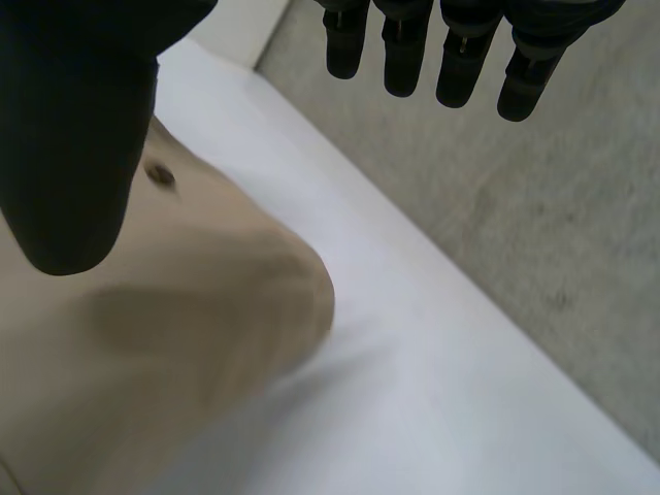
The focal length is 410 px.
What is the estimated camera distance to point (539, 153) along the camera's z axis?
23.60 inches

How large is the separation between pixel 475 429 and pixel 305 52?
0.782 m

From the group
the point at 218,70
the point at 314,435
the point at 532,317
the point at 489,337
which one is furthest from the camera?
the point at 218,70

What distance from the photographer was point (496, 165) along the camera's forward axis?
63.7 centimetres

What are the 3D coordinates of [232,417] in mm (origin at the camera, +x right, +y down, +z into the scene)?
(-50, 92, 215)

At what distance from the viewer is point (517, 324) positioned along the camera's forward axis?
0.623 metres

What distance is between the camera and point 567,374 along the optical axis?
1.915 feet

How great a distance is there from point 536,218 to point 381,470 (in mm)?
489

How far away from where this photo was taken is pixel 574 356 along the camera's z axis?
1.899ft

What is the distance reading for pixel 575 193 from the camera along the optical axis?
57.3cm

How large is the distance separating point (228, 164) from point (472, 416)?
1.138 ft

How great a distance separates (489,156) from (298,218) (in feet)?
1.204

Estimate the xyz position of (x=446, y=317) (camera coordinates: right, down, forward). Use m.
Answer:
(0.141, 0.086, 0.478)

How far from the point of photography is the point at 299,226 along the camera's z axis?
430 millimetres

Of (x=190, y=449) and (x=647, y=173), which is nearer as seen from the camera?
(x=190, y=449)

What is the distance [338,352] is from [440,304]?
23.0cm

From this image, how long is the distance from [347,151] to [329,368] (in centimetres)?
57.9

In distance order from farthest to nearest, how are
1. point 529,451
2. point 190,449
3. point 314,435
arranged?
point 529,451
point 314,435
point 190,449

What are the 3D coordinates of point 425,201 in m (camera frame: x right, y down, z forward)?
(0.172, -0.074, 0.707)

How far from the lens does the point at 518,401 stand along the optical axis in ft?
1.374

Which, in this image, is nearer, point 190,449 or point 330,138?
point 190,449

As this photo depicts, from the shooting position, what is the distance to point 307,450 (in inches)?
8.90

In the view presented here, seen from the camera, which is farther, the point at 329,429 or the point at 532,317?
the point at 532,317
